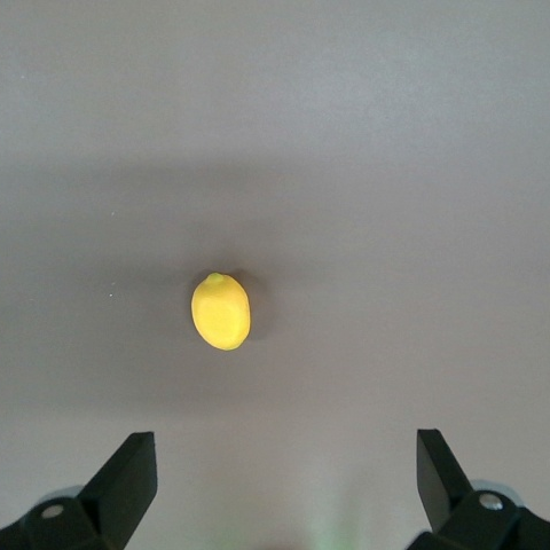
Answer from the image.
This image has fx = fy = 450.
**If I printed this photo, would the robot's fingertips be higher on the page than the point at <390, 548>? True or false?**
True

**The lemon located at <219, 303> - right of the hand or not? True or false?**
False

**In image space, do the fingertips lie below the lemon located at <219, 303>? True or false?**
True

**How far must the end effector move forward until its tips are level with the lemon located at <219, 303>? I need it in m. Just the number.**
0.318

